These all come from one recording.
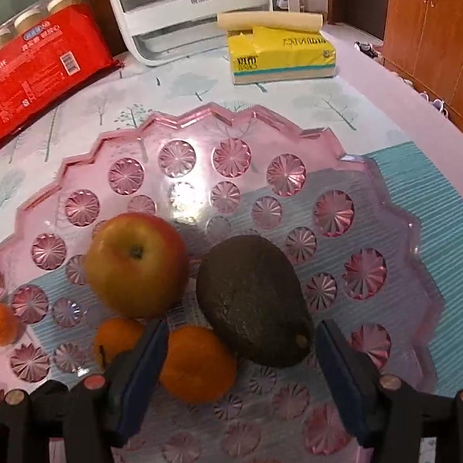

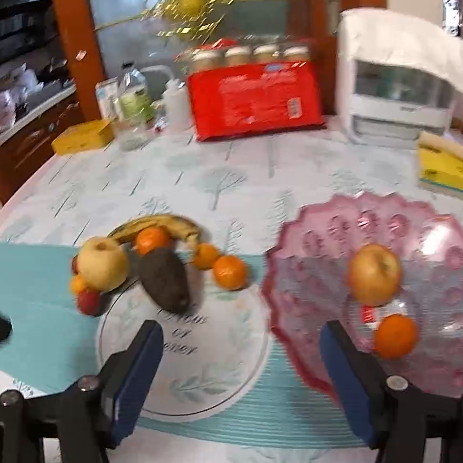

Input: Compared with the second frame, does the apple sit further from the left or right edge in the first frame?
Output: right
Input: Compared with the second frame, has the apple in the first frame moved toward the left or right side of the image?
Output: left
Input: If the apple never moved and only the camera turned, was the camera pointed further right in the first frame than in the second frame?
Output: yes
